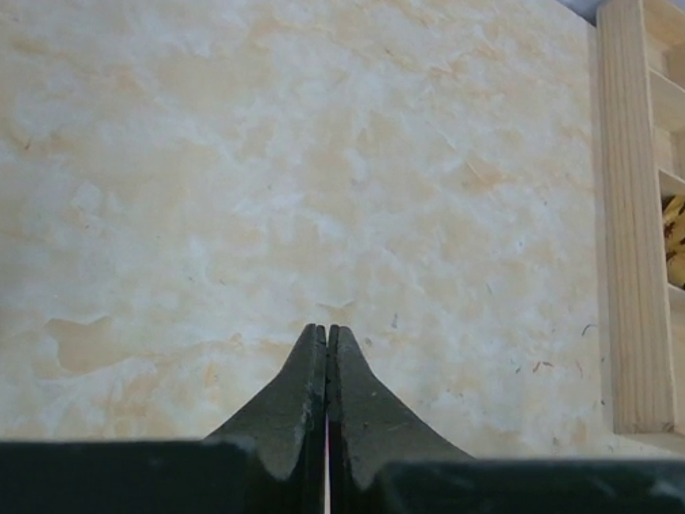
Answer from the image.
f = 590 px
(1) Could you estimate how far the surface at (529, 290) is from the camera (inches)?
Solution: 17.9
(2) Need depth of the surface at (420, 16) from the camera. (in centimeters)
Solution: 49.0
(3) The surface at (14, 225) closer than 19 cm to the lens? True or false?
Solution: False
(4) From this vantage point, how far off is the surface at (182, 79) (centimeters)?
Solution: 36.2
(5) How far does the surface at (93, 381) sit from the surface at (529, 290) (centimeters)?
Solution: 31.9
